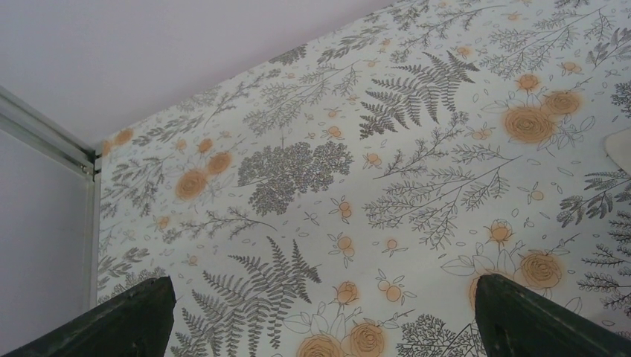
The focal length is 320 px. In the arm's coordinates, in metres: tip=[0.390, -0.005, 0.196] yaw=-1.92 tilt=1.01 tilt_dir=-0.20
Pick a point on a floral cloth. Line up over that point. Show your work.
Floral cloth: pixel (384, 170)
Spot straight below the gripper: (378, 346)
Error right in the picture ~ 0.020 m
Error up in the picture ~ 0.157 m
Picture right, in the arm's axes = (cos(yaw), sin(yaw)) = (cos(-1.92), sin(-1.92)) = (-0.342, -0.940)
Picture up, in the arm's axes = (-sin(yaw), cos(yaw)) = (0.940, -0.342)
Move = error right * picture right + error up * picture up = 0.020 * (-0.342, -0.940) + 0.157 * (0.940, -0.342) = (0.141, -0.072) m
New position = tip + move = (0.390, -0.005) + (0.141, -0.072) = (0.531, -0.077) m
Distance to move = sqrt(0.141**2 + (-0.072)**2) = 0.158 m
Lined up before moving (within 0.02 m)? 0.158 >= 0.02, so no
